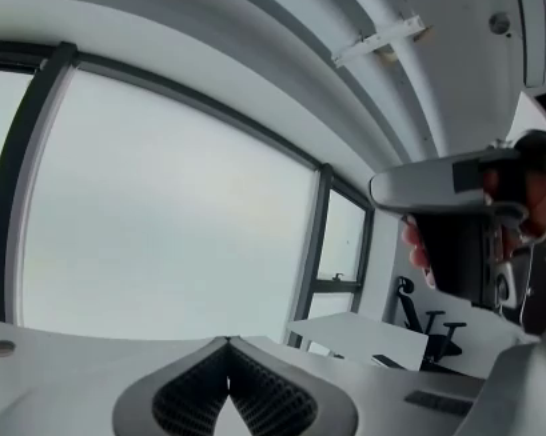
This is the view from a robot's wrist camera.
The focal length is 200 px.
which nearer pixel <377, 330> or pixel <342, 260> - Pixel <377, 330>.
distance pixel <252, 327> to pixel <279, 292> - 19.9 cm.
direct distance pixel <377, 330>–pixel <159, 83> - 132.0 cm.
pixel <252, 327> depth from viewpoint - 80.3 cm.
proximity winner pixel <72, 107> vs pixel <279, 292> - Pixel <72, 107>.
